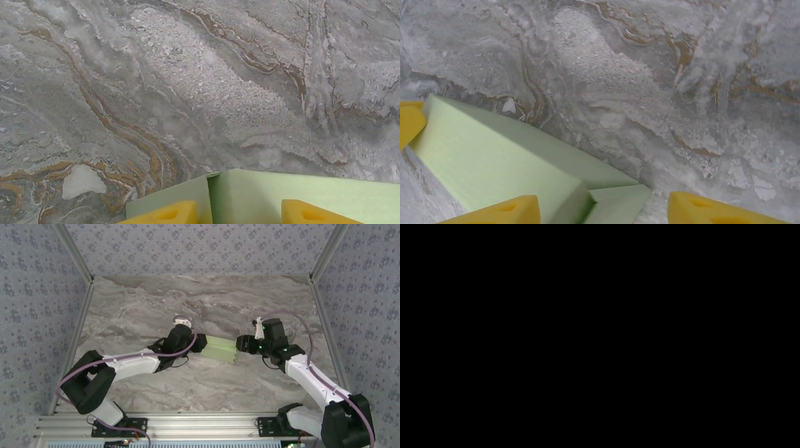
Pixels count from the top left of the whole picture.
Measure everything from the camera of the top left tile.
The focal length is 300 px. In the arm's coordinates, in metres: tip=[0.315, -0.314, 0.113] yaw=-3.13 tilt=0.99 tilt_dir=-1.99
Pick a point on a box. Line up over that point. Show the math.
Box: at (252, 204)
Spot straight below the gripper: (238, 218)
Gap right in the picture ≈ 0.003 m
Gap up in the picture ≈ 0.005 m
Picture right, in the arm's axes = (cos(yaw), sin(yaw)) = (cos(-3.13), sin(-3.13)) = (-1.000, -0.012)
Picture up, in the arm's axes = (-sin(yaw), cos(yaw)) = (0.012, -1.000)
Move = gap right × picture right + gap up × picture up = 0.003 × (-1.000, -0.012) + 0.005 × (0.012, -1.000) = (-0.003, -0.005) m
New position = tip + move = (0.315, -0.314) + (-0.003, -0.005) = (0.312, -0.319) m
Distance to move = √((-0.003)² + (-0.005)²) = 0.006 m
Lined up before moving (within 0.02 m)? 0.006 < 0.02, so yes
